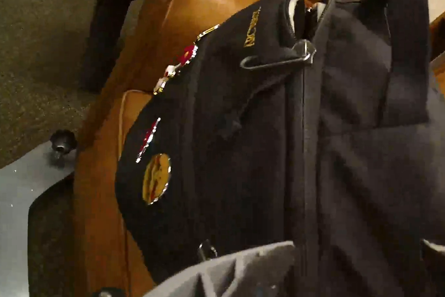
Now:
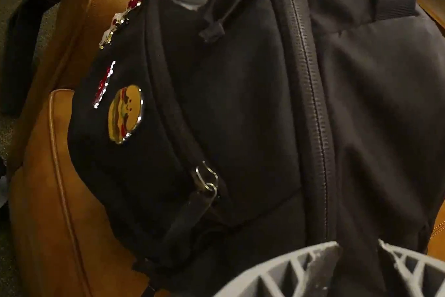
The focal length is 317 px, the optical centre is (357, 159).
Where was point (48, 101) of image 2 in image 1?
[120, 99]
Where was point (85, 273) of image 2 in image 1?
[127, 264]
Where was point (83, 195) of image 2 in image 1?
hidden
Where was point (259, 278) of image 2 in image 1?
on the gripper
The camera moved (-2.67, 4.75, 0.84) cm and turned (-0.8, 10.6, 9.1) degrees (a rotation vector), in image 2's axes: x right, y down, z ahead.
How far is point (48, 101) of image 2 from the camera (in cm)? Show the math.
Match in image 1: (120, 99)
Lens distortion: too large to triangulate
Depth by eye ≈ 35.0 cm
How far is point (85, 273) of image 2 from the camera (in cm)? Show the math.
Match in image 1: (127, 264)
Lens distortion: too large to triangulate
Depth by eye ≈ 27.0 cm
